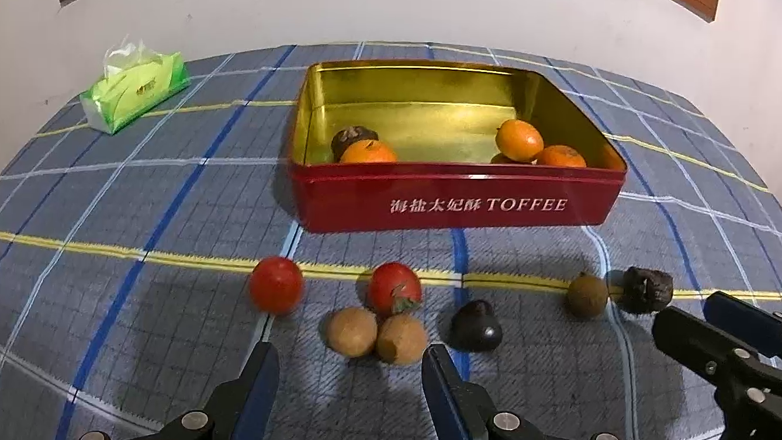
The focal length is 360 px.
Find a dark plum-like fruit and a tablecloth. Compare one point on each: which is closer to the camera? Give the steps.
Dark plum-like fruit: pixel (477, 327), depth ≈ 16.0 cm
Tablecloth: pixel (113, 330), depth ≈ 18.6 cm
Comparison: 16.0 < 18.6
Closer to the camera: dark plum-like fruit
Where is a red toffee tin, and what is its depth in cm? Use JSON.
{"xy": [458, 204], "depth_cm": 21.1}
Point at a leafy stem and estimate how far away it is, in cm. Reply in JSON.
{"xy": [405, 304], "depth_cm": 17.1}
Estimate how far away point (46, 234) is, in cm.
24.9
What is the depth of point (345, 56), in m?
0.446
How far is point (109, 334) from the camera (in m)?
0.184
